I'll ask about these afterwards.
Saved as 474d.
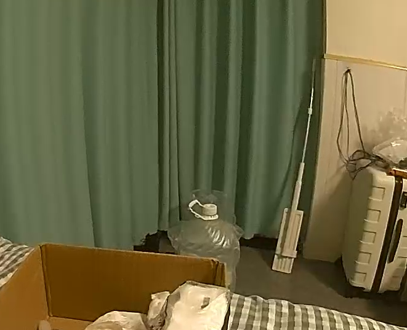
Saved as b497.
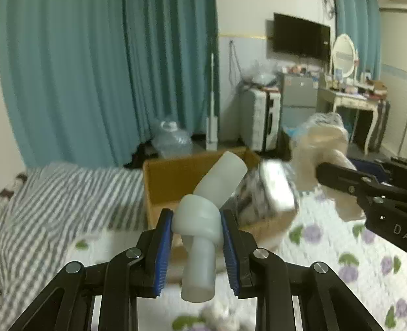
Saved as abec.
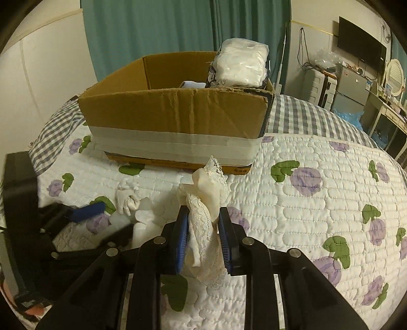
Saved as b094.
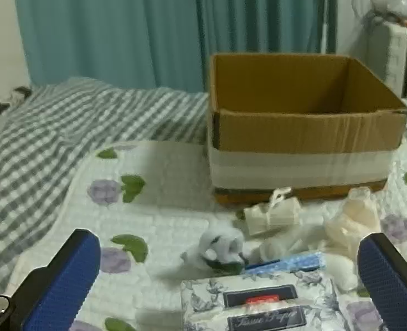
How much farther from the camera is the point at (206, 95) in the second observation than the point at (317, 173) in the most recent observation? 1.62 m.
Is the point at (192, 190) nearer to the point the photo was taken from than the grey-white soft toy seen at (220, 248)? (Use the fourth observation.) No.
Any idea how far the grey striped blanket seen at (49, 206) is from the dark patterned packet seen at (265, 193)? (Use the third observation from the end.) About 0.44 m.
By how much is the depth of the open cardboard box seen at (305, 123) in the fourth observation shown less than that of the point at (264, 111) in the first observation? 1.75 m.
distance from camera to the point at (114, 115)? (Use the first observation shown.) About 1.66 m.
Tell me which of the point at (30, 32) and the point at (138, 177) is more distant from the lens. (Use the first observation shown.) The point at (138, 177).
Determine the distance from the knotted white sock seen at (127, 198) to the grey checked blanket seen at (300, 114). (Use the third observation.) About 0.32 m.
